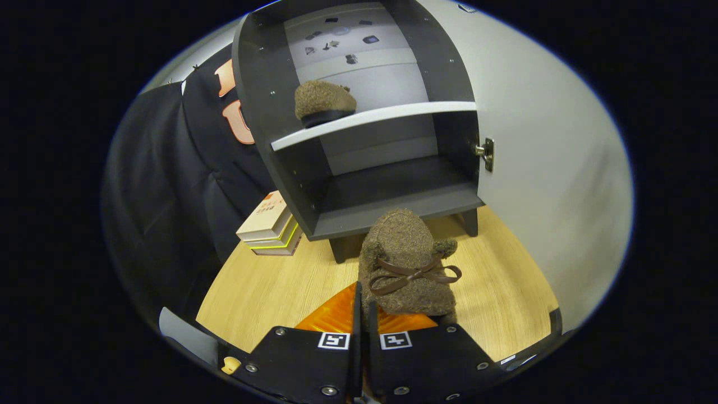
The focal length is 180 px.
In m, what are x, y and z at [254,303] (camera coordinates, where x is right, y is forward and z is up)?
(-0.261, 0.324, -0.256)

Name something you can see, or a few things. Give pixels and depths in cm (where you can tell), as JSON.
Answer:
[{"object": "white shelf", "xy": [392, 115], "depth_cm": 21.1}, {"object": "dark ribbon bow", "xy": [414, 275]}, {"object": "dark grey open cabinet", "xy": [263, 113], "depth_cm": 21.6}]

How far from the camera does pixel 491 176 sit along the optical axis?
0.226m

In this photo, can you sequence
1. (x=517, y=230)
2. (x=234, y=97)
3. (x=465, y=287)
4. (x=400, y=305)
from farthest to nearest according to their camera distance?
1. (x=234, y=97)
2. (x=465, y=287)
3. (x=517, y=230)
4. (x=400, y=305)

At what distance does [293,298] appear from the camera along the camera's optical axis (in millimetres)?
331

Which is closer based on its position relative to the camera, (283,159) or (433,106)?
(433,106)

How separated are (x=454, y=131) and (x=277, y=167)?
356 mm

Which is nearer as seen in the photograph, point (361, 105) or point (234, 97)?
point (361, 105)

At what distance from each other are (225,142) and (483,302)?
1.095 m

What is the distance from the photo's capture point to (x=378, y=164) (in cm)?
54.8

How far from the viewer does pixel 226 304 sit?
322 mm

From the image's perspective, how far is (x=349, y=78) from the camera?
37.4 centimetres

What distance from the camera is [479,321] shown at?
0.628ft

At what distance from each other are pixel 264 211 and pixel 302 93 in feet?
1.321

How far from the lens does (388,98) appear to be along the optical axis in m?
0.413

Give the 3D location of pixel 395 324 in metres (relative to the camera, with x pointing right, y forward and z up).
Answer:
(0.017, 0.080, -0.072)

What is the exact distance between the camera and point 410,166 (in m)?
0.487

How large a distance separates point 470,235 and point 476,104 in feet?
1.002
